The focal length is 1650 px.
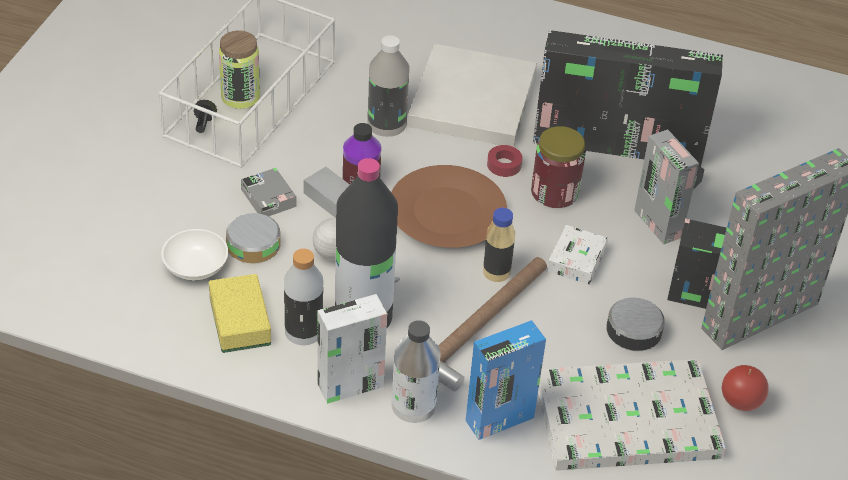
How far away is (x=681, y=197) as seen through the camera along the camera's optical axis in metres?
2.587

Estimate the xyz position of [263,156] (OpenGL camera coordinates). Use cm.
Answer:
(-26.8, 13.9, -275.2)

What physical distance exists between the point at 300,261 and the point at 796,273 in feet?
2.433

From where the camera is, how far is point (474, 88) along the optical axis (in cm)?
285.7

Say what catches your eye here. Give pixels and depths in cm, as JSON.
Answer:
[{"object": "bottle", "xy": [415, 374], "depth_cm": 229.7}]

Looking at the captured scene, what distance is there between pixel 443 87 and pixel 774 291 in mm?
712

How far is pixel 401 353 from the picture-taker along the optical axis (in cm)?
229.6

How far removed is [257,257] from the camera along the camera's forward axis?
8.413ft

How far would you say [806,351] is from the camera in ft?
8.225

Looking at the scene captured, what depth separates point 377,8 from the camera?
10.002 feet

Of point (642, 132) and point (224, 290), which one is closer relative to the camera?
point (224, 290)

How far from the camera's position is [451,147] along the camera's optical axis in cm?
279.1

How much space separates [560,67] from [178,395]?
818 mm

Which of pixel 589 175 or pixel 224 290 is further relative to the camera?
pixel 589 175

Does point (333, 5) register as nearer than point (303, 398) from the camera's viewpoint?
No

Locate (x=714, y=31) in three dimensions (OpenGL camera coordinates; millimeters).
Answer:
(807, 579, -4587)

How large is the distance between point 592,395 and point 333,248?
0.465 m

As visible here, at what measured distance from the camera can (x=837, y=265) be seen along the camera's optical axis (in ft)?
8.658
